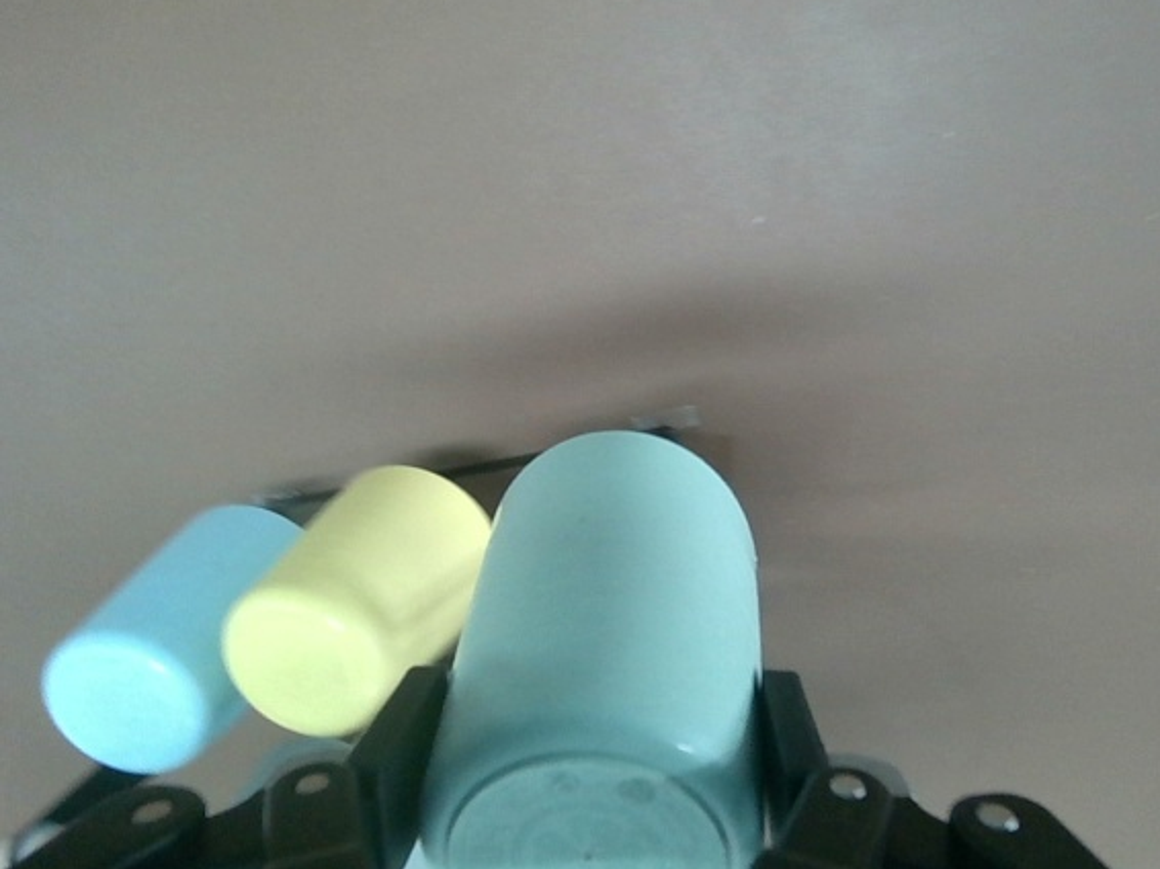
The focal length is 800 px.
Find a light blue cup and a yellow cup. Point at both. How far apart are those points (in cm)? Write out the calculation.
Light blue cup: pixel (595, 769), depth ≈ 12.3 cm
Yellow cup: pixel (365, 599), depth ≈ 25.8 cm
Gap in the image plane ≈ 8.6 cm
Depth gap = 25.8 - 12.3 = 13.5 cm
Distance = √(gap in the image plane² + depth gap²) = √(8.6² + 13.5²) = 16.0 cm
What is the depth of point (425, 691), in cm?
14.4
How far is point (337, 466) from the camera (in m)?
0.41
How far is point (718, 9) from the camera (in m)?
0.34
